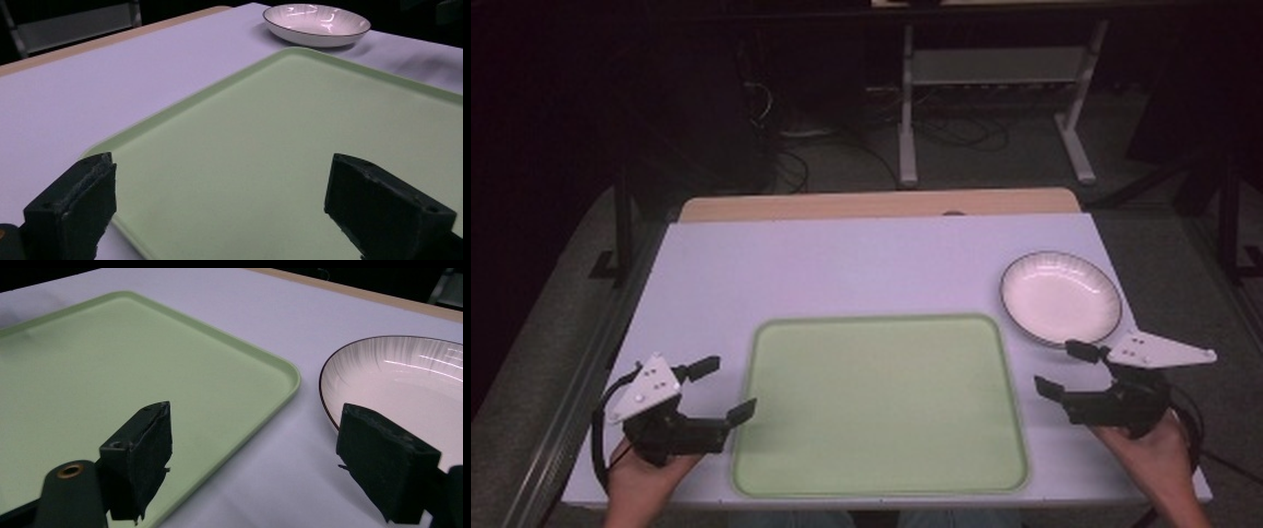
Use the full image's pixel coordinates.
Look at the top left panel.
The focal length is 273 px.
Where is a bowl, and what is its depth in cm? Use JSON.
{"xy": [315, 23], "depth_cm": 53.2}
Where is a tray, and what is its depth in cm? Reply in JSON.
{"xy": [309, 144], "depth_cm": 27.0}
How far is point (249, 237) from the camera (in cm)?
19.6
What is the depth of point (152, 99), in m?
0.333
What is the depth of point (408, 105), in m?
0.320
